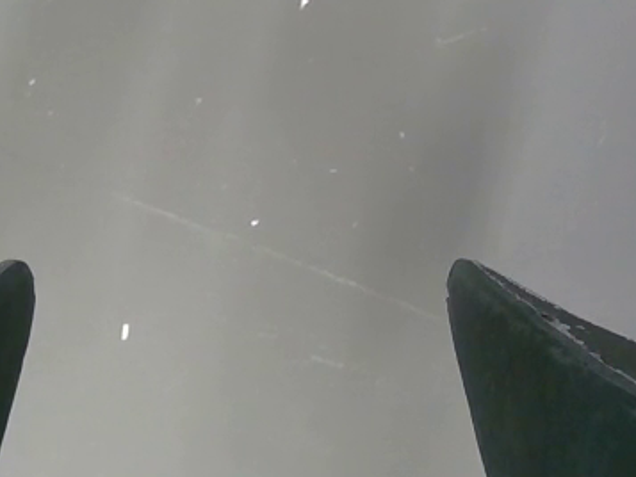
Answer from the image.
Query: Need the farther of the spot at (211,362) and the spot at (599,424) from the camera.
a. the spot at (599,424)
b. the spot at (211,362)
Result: b
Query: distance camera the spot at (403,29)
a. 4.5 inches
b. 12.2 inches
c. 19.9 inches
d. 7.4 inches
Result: b
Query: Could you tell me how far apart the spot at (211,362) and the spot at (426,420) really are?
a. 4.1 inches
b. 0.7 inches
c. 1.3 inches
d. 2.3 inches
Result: a
